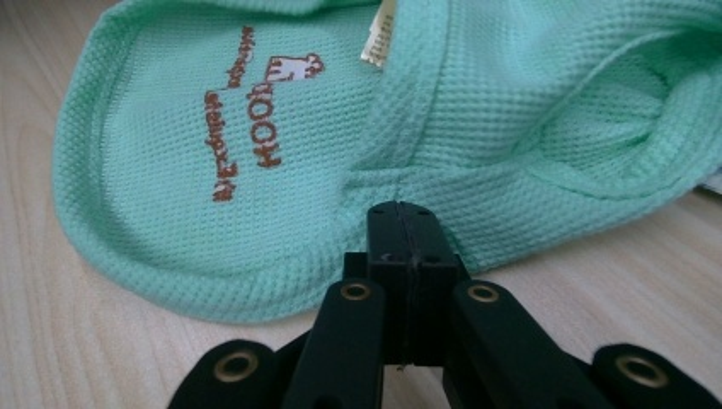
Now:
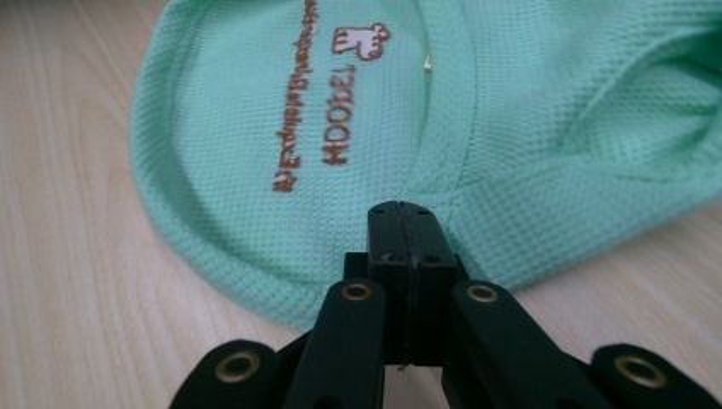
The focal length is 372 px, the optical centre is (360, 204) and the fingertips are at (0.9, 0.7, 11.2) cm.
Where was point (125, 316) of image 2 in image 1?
[60, 346]
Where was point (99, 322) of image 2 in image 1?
[32, 356]
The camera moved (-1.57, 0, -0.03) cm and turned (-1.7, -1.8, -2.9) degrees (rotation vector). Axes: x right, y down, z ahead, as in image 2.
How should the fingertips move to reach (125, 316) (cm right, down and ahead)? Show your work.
In image 1: (60, 346)
Lens distortion: small
With the camera's turn undone = (60, 346) rotated by (1.7, 1.8, 2.9) degrees = (75, 316)
Shift in x = 75 − 125 = -50 px
Pixels from centre = 75 − 360 = -285 px
Depth = (focal length × move right − pixels from centre × move ahead) / shift = (372 × (-1.57) − (-285) × (-0.03)) / (-50) = (-584.04 − 8.55) / (-50) = -592.59 / (-50) = 11.9 cm
Right of the camera = (x − centre x) × depth / focal length = (125 − 360) × 11.9 / 372 = -7.5 cm
Down from the camera = (y − centre y) × depth / focal length = (316 − 204) × 11.9 / 372 = 3.6 cm
Offset = (right, down, depth) − fingertips = (-7.5, 3.6, 11.9) − (0.9, 0.7, 11.2) = (-8.4, 2.9, 0.7) cm
Between the fingers? no
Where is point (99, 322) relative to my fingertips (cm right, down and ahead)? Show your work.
In image 1: (32, 356)
Lens distortion: small
With the camera's turn undone = (32, 356) rotated by (1.7, 1.8, 2.9) degrees = (49, 324)
Shift in x = 49 − 99 = -50 px
Pixels from centre = 49 − 360 = -311 px
Depth = (focal length × move right − pixels from centre × move ahead) / shift = (372 × (-1.57) − (-311) × (-0.03)) / (-50) = (-584.04 − 9.33) / (-50) = -593.37 / (-50) = 11.9 cm
Right of the camera ≈ -8.5 cm
Down from the camera ≈ 3.8 cm
Offset = (right, down, depth) − fingertips = (-8.5, 3.8, 11.9) − (0.9, 0.7, 11.2) = (-9.4, 3.1, 0.7) cm
Between the fingers? no
